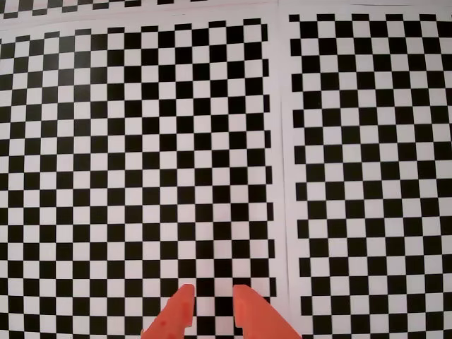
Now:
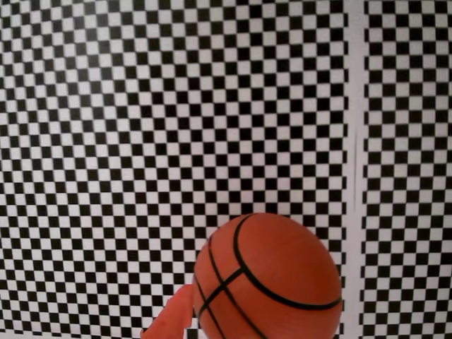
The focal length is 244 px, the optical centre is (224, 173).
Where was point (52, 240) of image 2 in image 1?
out of view
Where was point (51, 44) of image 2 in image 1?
out of view
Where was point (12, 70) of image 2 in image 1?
out of view
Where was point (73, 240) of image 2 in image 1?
out of view
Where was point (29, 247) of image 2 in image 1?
out of view
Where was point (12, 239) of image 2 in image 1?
out of view
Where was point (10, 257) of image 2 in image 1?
out of view
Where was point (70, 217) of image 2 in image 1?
out of view
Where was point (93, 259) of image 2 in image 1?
out of view
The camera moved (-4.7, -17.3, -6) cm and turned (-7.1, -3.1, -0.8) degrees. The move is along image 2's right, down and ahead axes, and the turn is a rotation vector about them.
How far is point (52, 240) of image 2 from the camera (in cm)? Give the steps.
Same point in image 1: out of view, so can't triangulate
Estimated depth ≈ 14.0 cm
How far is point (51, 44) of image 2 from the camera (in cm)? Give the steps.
Same point in image 1: out of view, so can't triangulate
Estimated depth ≈ 12.9 cm
